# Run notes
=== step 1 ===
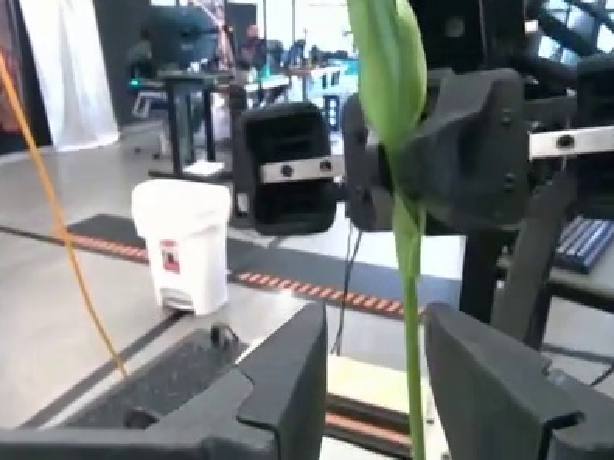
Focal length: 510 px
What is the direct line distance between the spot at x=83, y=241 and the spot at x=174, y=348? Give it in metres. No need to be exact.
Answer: 2.4 m
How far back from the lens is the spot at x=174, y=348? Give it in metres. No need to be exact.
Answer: 1.3 m
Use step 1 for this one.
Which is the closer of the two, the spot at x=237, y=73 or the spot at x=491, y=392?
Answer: the spot at x=491, y=392
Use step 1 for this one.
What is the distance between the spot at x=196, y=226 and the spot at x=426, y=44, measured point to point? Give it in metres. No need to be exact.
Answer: 2.2 m
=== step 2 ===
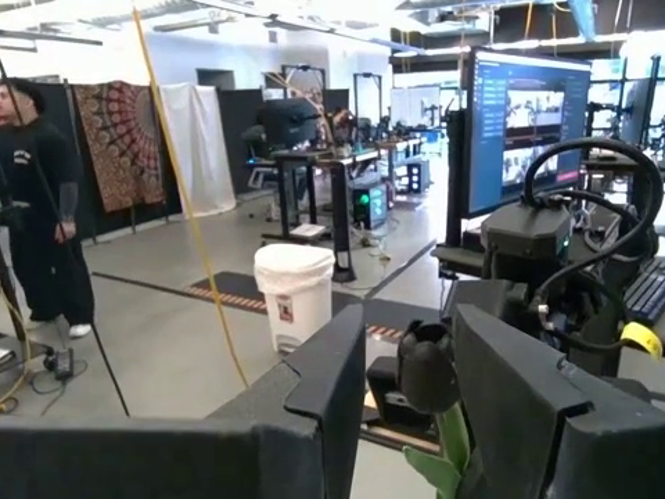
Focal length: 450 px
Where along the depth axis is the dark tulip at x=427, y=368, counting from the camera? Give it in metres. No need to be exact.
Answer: 0.2 m
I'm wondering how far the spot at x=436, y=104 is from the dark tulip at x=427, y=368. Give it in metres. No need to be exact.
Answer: 5.5 m
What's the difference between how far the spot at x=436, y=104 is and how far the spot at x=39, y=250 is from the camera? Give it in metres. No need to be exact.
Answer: 2.7 m
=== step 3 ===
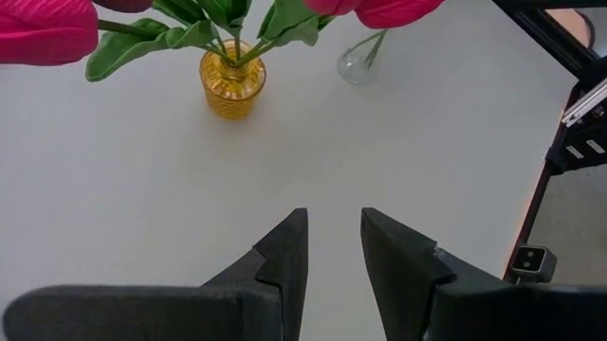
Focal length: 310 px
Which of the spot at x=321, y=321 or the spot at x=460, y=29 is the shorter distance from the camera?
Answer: the spot at x=321, y=321
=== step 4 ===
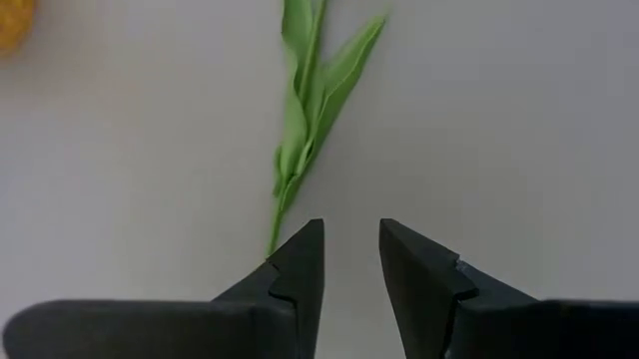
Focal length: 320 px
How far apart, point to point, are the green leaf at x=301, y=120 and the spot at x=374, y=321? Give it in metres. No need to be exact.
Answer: 0.1 m
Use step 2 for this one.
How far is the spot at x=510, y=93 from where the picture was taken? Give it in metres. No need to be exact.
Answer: 1.1 m
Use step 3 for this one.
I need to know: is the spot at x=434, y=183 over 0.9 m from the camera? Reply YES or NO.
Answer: NO
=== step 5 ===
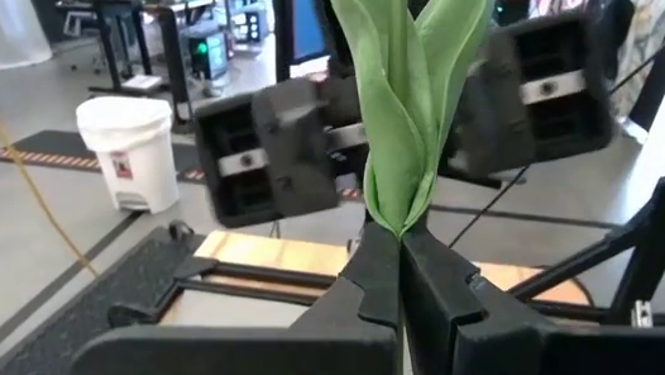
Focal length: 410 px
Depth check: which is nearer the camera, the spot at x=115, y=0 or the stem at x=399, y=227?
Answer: the stem at x=399, y=227
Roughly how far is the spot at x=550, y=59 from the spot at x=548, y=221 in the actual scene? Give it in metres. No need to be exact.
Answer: 2.5 m
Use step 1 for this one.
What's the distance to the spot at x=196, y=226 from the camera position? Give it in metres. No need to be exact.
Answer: 2.3 m
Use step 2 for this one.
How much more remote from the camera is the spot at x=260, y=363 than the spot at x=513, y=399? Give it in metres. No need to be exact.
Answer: 2.5 m
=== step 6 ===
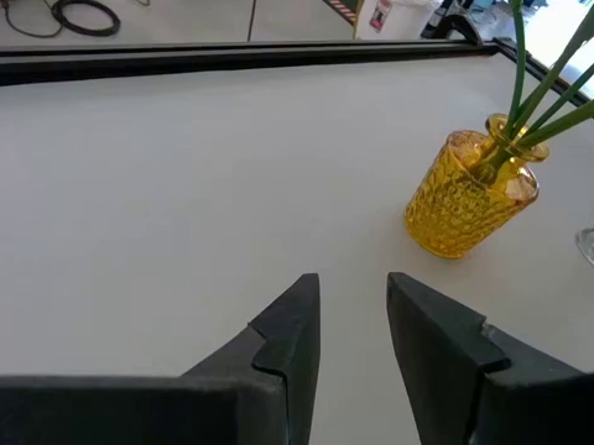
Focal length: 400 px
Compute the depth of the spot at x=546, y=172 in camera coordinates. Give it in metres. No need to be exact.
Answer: 0.5 m
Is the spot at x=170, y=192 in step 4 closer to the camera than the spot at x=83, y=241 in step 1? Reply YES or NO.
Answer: YES
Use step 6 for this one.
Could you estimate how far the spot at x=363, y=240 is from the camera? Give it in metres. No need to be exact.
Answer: 0.3 m
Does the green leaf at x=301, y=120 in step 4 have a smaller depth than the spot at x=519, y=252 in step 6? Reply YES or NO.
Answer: YES
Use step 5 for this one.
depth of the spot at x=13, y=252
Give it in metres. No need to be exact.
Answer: 2.2 m
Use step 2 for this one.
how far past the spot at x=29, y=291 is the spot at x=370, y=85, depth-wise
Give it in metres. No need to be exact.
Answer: 2.8 m
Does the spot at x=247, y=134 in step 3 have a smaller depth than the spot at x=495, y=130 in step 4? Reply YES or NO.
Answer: NO
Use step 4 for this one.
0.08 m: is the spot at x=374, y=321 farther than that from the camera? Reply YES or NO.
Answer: YES
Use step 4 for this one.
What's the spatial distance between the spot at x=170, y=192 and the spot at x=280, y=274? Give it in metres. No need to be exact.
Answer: 0.1 m
